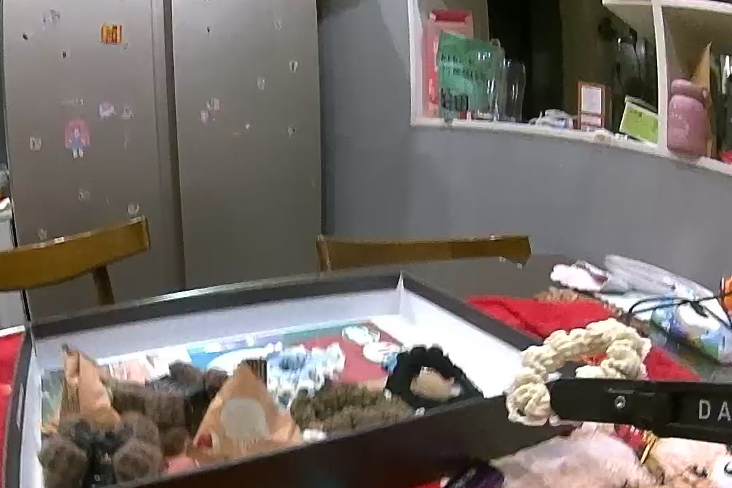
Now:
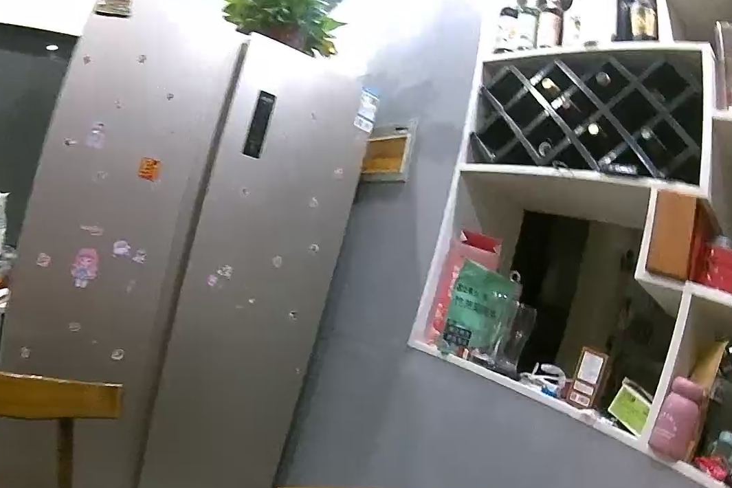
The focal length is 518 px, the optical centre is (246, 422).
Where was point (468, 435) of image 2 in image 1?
[494, 188]
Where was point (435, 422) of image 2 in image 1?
[459, 186]
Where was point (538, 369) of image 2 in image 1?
[543, 114]
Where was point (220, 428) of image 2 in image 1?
[254, 254]
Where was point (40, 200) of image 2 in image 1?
[15, 97]
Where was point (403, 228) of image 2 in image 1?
[372, 25]
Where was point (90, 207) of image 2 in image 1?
[65, 83]
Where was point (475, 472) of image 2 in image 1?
[512, 221]
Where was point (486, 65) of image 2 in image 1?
out of view
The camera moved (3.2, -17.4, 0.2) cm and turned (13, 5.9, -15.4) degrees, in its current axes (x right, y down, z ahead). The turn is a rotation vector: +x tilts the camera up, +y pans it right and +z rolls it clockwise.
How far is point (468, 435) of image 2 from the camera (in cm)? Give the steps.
Match in image 1: (494, 188)
Lens distortion: too large to triangulate
Estimated depth ≈ 116.1 cm
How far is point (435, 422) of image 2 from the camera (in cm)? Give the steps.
Match in image 1: (459, 186)
Lens distortion: too large to triangulate
Estimated depth ≈ 125.3 cm
